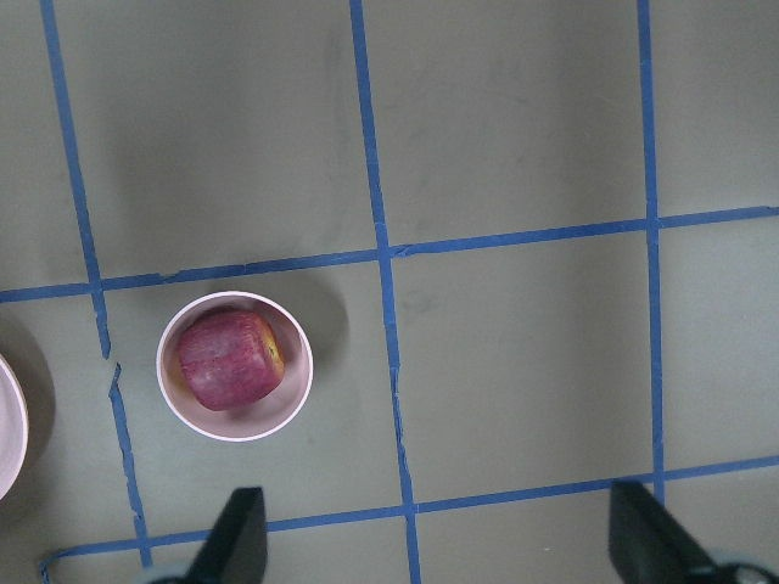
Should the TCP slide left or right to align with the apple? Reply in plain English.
The answer is left.
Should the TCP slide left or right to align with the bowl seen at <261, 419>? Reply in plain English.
The answer is left.
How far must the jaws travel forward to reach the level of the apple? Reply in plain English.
The apple is 10.5 in ahead.
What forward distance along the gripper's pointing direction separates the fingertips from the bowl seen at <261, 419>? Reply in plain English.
About 11.3 in along the axis.
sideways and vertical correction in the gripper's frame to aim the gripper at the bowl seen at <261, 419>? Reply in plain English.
Go 4.7 in to the left and 2.9 in down.
